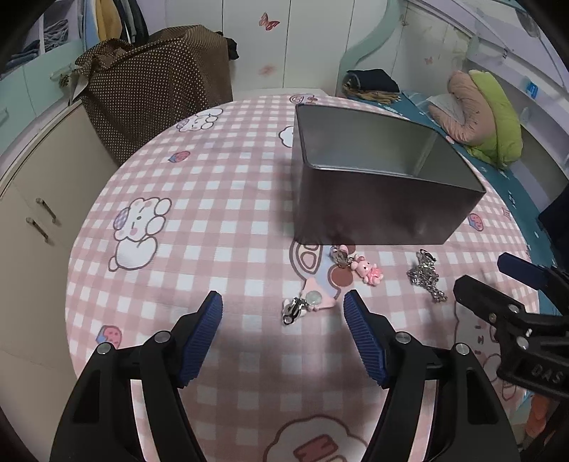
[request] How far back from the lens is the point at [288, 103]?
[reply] Approximately 31.6 centimeters.
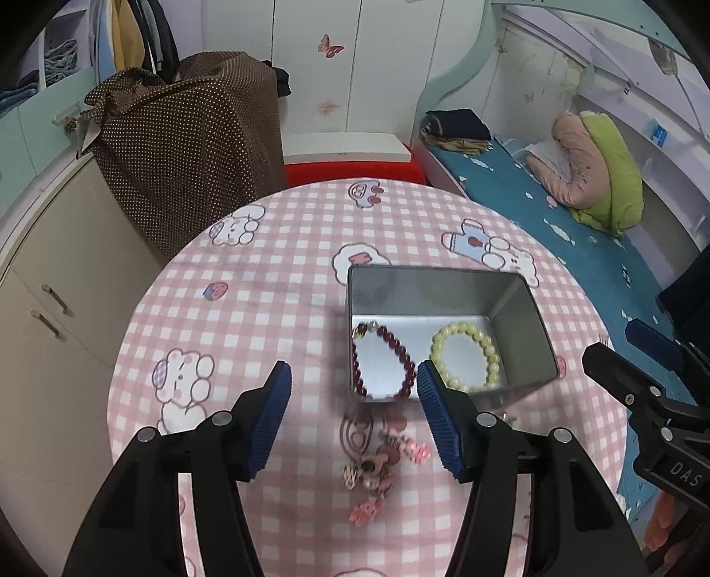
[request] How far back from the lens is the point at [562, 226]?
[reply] Approximately 92.0 centimeters.
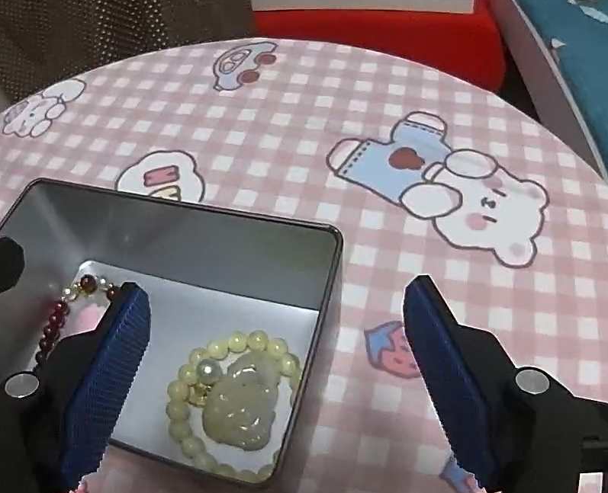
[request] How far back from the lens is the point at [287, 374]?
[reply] Approximately 19.7 centimeters.
